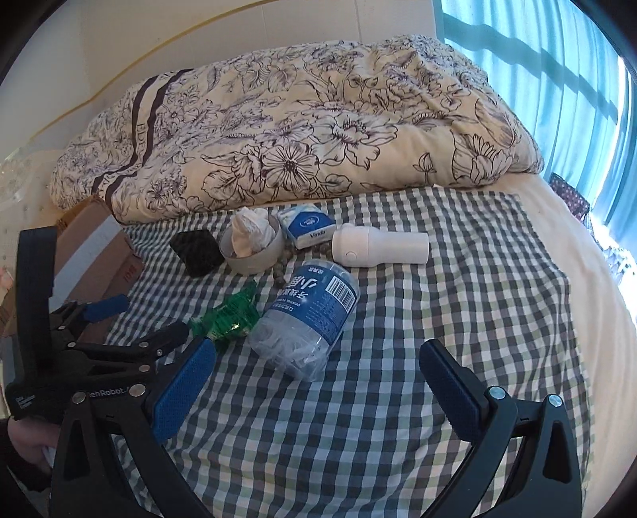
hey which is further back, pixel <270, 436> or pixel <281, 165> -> pixel <281, 165>
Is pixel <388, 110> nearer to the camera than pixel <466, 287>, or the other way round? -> pixel <466, 287>
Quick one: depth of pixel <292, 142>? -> approximately 34.2 centimetres
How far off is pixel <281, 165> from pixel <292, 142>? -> approximately 4.2 centimetres
